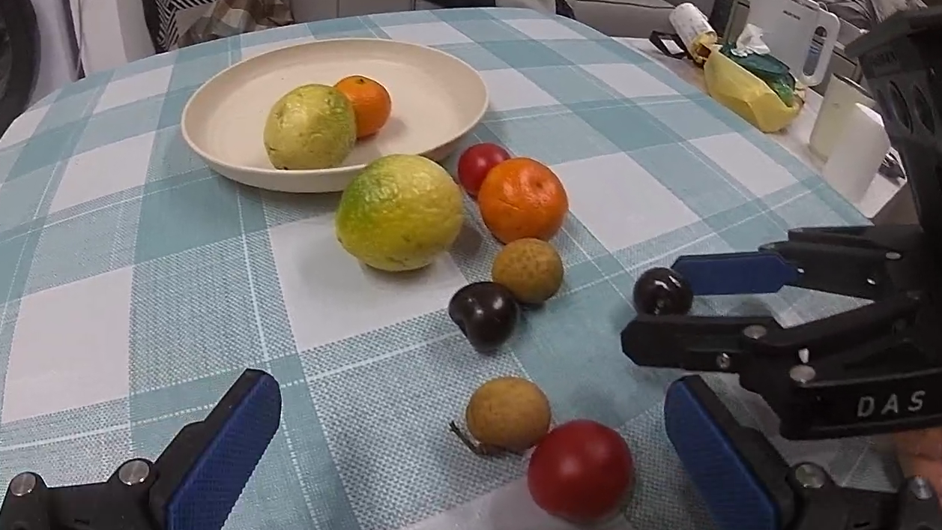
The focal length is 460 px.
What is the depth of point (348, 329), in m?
0.176
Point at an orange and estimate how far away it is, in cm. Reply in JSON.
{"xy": [522, 199], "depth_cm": 19.7}
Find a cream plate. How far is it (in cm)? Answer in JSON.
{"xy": [439, 97], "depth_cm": 31.9}
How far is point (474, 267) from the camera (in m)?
0.207
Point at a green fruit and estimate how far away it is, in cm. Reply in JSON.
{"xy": [402, 208], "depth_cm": 17.1}
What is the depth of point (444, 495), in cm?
13.1
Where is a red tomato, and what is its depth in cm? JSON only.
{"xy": [581, 469], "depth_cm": 11.4}
